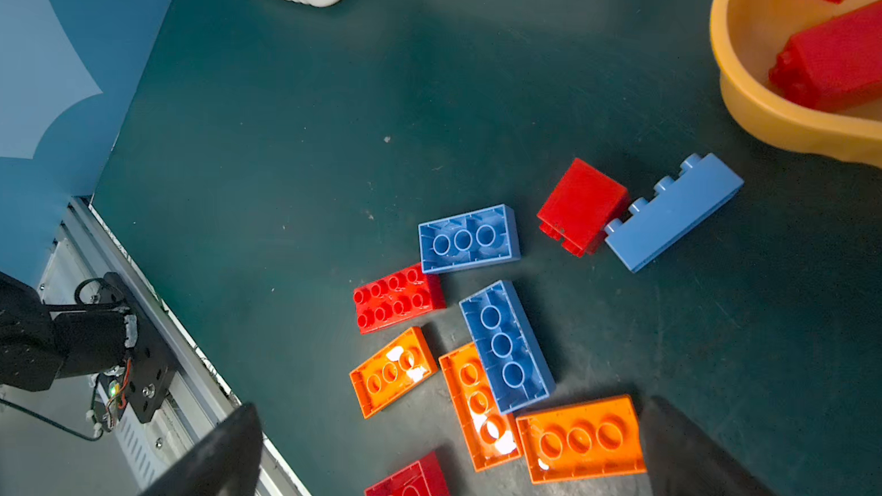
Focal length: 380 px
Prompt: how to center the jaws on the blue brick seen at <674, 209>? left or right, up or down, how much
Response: 11.7 centimetres to the right; 0.5 centimetres up

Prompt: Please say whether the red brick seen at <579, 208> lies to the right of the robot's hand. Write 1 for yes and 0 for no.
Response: 1

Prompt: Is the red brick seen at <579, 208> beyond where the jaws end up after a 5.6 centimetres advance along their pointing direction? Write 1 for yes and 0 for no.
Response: 1

